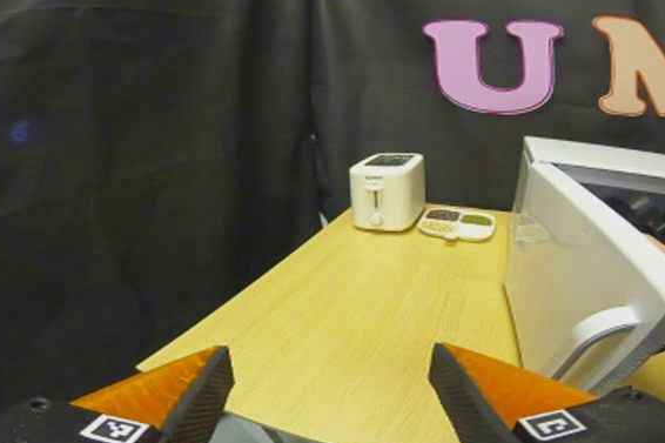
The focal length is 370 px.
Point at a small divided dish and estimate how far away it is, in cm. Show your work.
Position in the image: (456, 226)
Edges: (418, 221), (495, 226)
Size in pixels = √((495 - 418)² + (226 - 221)²) = 77 px
Physical size ≈ 17.1 cm
Distance from the camera = focal length · physical size / size in pixels = 370 · 17.1 / 77 = 82.2 cm
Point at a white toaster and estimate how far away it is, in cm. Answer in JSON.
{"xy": [385, 190], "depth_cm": 72.8}
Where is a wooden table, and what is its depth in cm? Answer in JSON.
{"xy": [350, 336], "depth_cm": 45.4}
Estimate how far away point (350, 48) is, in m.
0.82
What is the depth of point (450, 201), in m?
0.89
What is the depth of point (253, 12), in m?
0.73
